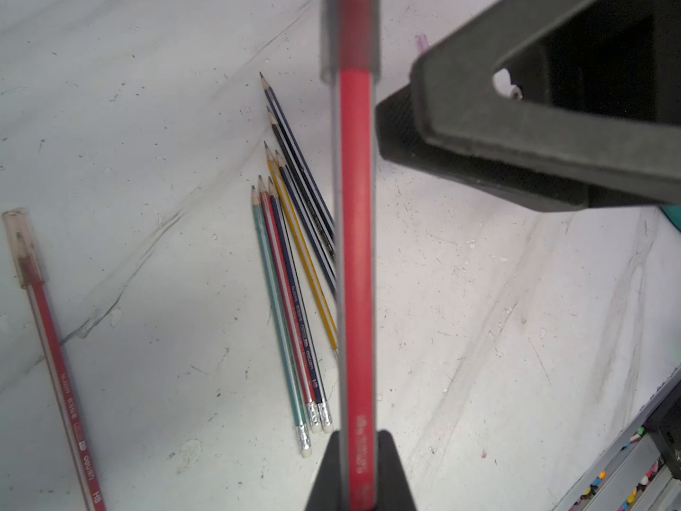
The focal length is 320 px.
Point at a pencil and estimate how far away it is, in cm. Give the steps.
Position in the image: (297, 406)
Endpoints: (253, 186), (307, 456)
Span in pixels = √((307 − 253)² + (456 − 186)²) = 275 px
Physical span ≈ 18.9 cm
Distance from the camera = focal length × physical span / span in pixels = 320 × 18.9 / 275 = 22.0 cm
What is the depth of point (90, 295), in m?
0.20
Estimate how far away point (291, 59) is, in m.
0.30
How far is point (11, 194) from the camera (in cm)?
20.7
